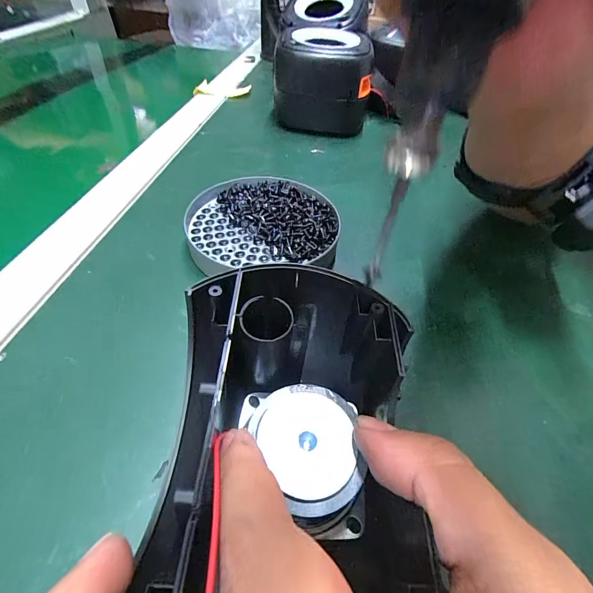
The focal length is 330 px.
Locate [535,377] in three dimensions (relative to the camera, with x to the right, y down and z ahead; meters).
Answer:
(0.141, 0.048, 0.196)

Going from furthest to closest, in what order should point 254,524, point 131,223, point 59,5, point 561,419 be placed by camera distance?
point 59,5, point 131,223, point 561,419, point 254,524

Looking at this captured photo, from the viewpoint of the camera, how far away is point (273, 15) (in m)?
0.516

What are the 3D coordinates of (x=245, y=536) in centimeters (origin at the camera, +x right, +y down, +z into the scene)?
(-1.1, 5.2, 7.2)

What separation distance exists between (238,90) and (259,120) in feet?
0.286

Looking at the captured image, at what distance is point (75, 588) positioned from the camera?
75 millimetres

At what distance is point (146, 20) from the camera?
2.688 feet

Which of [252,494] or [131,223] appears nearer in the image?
[252,494]

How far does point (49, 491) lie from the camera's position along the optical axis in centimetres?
14.7

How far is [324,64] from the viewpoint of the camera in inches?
13.41

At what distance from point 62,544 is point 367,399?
0.138 meters

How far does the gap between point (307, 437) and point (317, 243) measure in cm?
15.1

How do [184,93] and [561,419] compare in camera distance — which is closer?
[561,419]

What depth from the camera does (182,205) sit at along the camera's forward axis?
288 mm

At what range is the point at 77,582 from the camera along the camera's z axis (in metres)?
0.076

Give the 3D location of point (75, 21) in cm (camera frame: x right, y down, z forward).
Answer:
(-44.1, -54.8, 66.5)

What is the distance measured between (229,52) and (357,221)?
2.205 ft

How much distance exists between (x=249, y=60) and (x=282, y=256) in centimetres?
51.0

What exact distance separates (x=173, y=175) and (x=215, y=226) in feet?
0.324

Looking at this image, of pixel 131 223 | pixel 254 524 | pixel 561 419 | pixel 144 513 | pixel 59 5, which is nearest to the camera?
pixel 254 524

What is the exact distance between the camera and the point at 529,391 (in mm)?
192

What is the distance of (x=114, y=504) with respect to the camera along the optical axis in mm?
143

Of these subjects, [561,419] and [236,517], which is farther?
[561,419]
